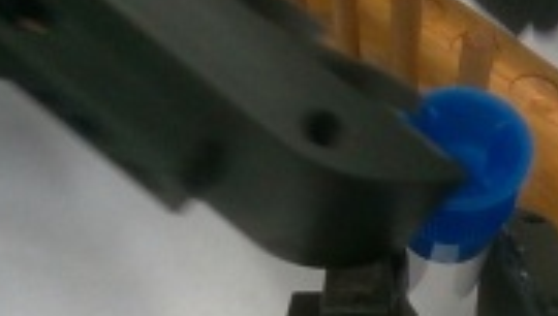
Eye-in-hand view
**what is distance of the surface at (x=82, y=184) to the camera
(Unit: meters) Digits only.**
0.265

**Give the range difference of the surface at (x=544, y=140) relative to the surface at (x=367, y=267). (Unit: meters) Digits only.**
0.132

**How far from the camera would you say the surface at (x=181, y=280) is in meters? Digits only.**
0.236

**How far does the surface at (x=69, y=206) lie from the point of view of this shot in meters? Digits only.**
0.260

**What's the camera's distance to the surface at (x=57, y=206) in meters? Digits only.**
0.261

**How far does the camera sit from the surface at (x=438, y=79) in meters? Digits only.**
0.253

